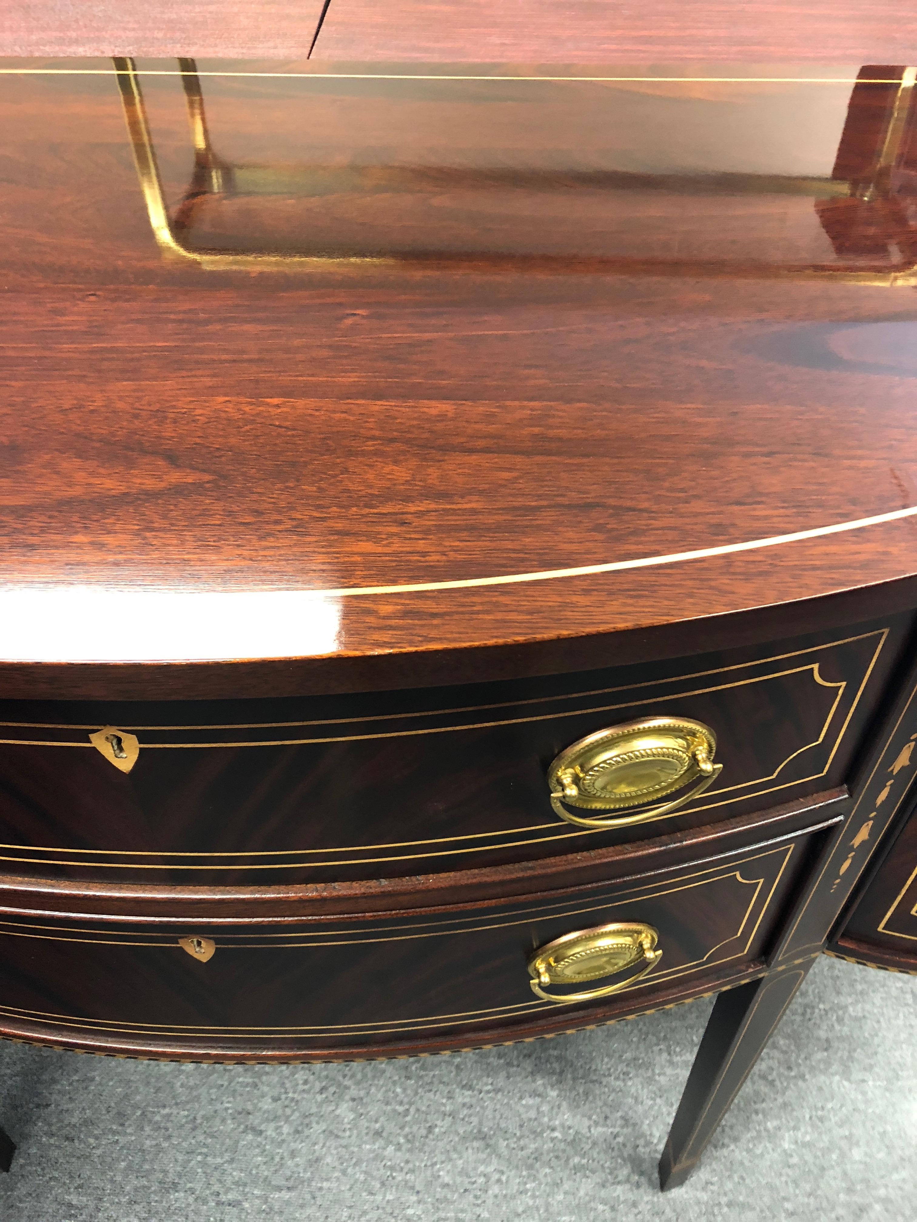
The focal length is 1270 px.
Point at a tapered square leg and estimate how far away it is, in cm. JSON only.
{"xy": [725, 1066], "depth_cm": 129.9}
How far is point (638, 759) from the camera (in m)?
0.89
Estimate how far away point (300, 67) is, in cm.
133.5
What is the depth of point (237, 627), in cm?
78.2
